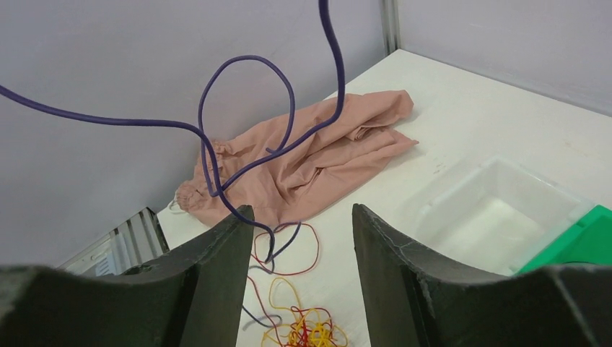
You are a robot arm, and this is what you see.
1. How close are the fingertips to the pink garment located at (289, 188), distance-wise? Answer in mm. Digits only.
403
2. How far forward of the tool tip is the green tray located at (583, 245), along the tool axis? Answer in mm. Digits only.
79
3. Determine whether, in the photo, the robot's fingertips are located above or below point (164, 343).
above
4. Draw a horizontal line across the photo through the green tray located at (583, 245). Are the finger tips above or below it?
above
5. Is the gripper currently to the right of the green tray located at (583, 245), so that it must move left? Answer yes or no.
no
